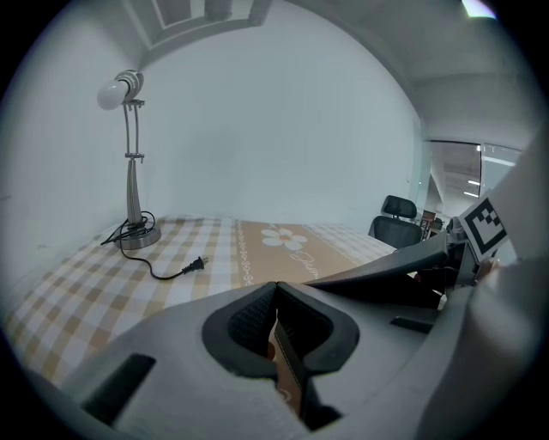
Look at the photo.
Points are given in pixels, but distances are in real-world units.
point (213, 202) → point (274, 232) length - 29.0 cm.
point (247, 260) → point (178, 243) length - 21.5 cm.
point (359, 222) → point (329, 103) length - 81.6 cm.
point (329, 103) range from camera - 53.7 cm.
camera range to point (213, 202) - 51.7 cm.
